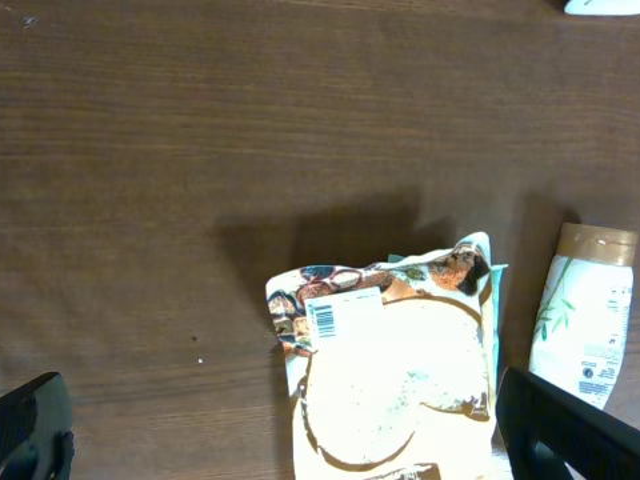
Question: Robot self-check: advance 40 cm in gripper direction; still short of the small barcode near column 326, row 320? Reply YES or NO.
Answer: NO

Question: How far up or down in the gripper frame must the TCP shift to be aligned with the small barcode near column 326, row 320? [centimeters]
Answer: 9.6 down

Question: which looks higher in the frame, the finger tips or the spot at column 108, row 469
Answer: the finger tips

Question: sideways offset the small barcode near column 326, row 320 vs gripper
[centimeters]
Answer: 2.7 to the right

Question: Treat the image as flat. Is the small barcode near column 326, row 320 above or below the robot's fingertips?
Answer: above

